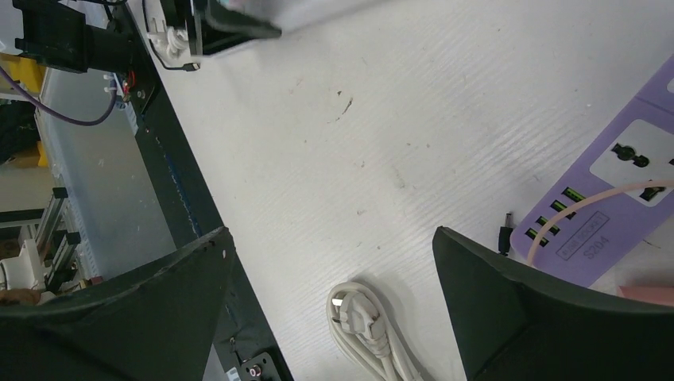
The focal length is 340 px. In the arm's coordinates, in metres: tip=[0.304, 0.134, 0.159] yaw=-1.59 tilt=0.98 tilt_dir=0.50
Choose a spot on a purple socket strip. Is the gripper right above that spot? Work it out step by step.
Purple socket strip: pixel (612, 218)
Spot straight below the gripper: (445, 205)
Gap right in the image ≈ 0.100 m
Gap up in the image ≈ 0.002 m
Image right, in the arm's axes = (cos(yaw), sin(yaw)) = (cos(-1.59), sin(-1.59)) = (-0.019, -1.000)
Image up, in the arm's axes = (-sin(yaw), cos(yaw)) = (1.000, -0.019)
Move = gap right × image right + gap up × image up = 0.100 × (-0.019, -1.000) + 0.002 × (1.000, -0.019) = (0.000, -0.100) m
Target = tip + move = (0.304, 0.134) + (0.000, -0.100) = (0.304, 0.034) m
Distance to move = √(0.000² + (-0.100)²) = 0.100 m
Lined up (within 0.02 m)? 0.100 ≥ 0.02, so no
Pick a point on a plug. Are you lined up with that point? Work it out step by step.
Plug: pixel (369, 325)
Spot straight below the gripper: (445, 205)
Gap right in the image ≈ -0.049 m
Gap up in the image ≈ -0.098 m
Image right, in the arm's axes = (cos(yaw), sin(yaw)) = (cos(-1.59), sin(-1.59)) = (-0.019, -1.000)
Image up, in the arm's axes = (-sin(yaw), cos(yaw)) = (1.000, -0.019)
Move = gap right × image right + gap up × image up = -0.049 × (-0.019, -1.000) + (-0.098) × (1.000, -0.019) = (-0.097, 0.051) m
Target = tip + move = (0.304, 0.134) + (-0.097, 0.051) = (0.207, 0.185) m
Distance to move = √((-0.097)² + 0.051²) = 0.110 m
Lined up (within 0.02 m)? 0.110 ≥ 0.02, so no
